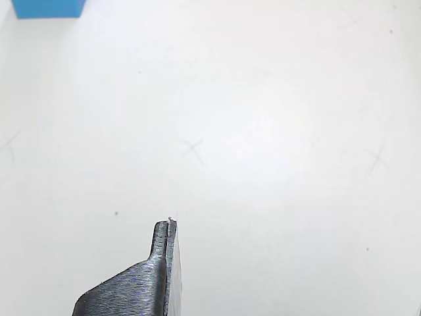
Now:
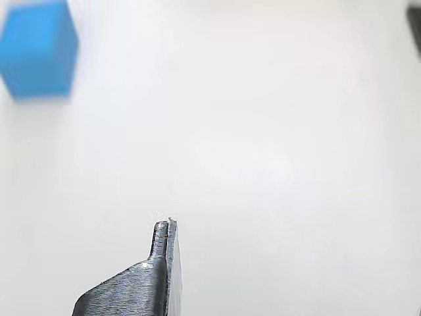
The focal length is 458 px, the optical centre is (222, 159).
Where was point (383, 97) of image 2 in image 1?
[410, 77]
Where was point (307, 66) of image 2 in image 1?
[338, 37]
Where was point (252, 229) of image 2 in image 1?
[276, 196]
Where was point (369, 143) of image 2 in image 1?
[396, 121]
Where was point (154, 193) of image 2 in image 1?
[173, 149]
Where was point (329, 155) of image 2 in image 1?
[358, 128]
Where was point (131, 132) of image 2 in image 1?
[152, 82]
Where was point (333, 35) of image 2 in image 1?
[364, 11]
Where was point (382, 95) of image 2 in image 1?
[410, 75]
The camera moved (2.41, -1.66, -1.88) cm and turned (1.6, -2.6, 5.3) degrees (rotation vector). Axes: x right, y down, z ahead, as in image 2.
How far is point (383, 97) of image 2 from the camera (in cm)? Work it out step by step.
In image 1: (410, 77)
Lens distortion: too large to triangulate
Estimated depth ≈ 29.0 cm
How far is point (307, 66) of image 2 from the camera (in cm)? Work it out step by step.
In image 1: (338, 37)
Lens distortion: too large to triangulate
Estimated depth ≈ 29.6 cm
